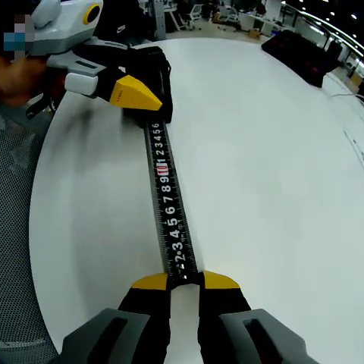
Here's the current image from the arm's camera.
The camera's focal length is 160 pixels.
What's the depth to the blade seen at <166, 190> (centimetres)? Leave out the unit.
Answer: 13.2
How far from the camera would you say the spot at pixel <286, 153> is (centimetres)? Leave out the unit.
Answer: 16.0
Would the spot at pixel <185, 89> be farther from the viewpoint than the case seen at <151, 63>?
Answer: Yes.
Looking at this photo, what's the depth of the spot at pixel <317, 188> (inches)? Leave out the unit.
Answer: 5.5
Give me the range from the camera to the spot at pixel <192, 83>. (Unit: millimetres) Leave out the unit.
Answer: 215
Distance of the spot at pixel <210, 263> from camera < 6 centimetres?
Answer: No.
